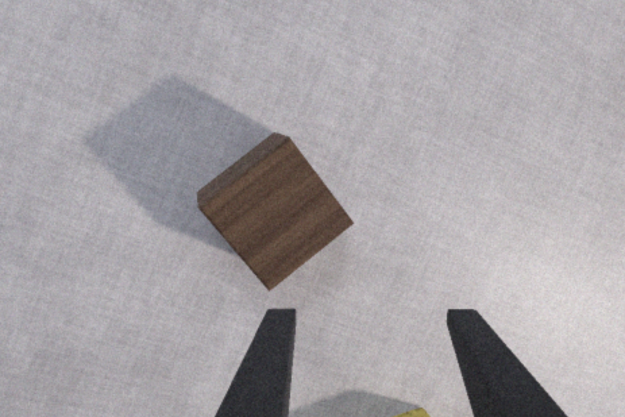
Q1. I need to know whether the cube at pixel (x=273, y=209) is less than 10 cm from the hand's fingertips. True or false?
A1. true

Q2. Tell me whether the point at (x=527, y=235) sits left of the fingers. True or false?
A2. false

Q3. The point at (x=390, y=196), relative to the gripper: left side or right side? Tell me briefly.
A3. From what I can see, right.

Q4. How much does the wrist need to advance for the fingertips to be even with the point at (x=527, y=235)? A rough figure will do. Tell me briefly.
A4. Around 13 cm forward.

